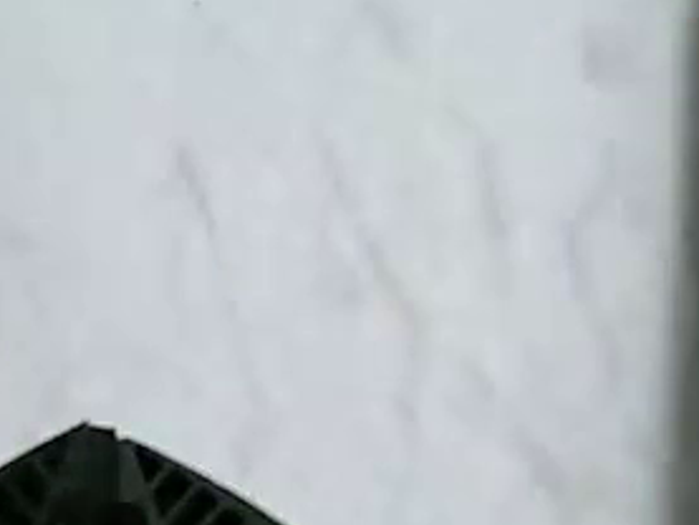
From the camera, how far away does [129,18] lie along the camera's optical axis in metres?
0.188

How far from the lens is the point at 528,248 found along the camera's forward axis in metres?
0.197

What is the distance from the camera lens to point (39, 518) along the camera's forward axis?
0.362ft

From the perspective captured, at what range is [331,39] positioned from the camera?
19.3 cm

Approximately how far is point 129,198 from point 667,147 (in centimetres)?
8.8

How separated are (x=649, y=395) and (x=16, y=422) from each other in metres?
0.104

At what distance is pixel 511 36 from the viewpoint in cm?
19.7

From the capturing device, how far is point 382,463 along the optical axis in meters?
0.193

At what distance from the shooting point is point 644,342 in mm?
199

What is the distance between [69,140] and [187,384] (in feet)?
0.149

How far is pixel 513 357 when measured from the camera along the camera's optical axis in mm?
196

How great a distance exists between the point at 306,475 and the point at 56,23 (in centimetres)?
8.6

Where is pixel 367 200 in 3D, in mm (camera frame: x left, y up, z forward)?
(-3, 10, 193)

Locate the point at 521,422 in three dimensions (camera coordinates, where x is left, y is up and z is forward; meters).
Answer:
(-0.028, -0.026, 0.196)

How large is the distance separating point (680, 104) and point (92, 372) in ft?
0.345

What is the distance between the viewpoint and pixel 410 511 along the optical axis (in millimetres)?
194

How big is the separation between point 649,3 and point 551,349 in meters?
0.058

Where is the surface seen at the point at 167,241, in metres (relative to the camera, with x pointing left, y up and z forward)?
(0.030, 0.004, 0.189)
